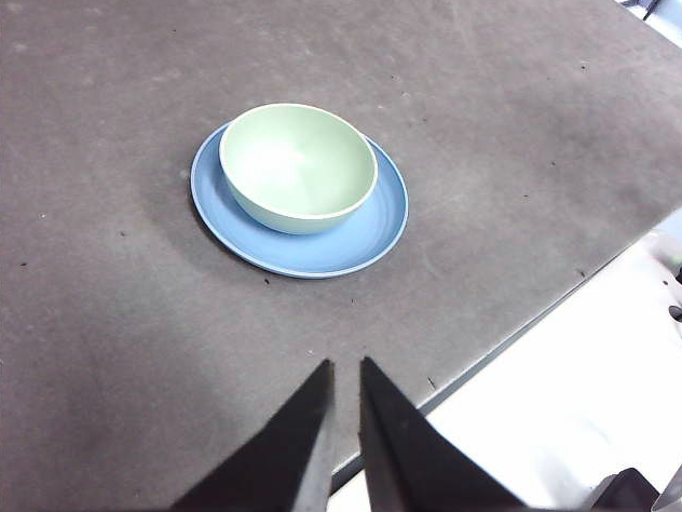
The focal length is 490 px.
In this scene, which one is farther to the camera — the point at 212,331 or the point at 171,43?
the point at 171,43

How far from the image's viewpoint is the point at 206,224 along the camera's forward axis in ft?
1.382

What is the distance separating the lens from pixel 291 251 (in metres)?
0.435

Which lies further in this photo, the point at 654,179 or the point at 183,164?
the point at 654,179

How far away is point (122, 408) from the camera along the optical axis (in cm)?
33.3

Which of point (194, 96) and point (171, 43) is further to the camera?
point (171, 43)

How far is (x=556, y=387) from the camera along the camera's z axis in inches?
16.51

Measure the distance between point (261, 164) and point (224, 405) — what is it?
231 millimetres

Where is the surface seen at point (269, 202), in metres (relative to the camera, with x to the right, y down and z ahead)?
(-0.068, -0.051, 0.464)

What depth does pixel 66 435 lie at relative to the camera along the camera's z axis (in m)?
0.317

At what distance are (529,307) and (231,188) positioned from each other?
0.293 meters

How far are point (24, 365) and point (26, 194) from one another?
0.153 m

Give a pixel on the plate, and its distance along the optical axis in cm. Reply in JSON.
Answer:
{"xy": [362, 228], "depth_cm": 46.3}

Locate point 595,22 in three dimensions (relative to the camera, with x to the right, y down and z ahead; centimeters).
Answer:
(44.8, -41.3, 86.0)

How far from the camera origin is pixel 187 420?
0.338 meters

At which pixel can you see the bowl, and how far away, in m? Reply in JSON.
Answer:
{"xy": [298, 166], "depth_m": 0.490}

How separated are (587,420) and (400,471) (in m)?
0.400

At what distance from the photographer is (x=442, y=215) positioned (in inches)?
19.81

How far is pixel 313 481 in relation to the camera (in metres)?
0.089
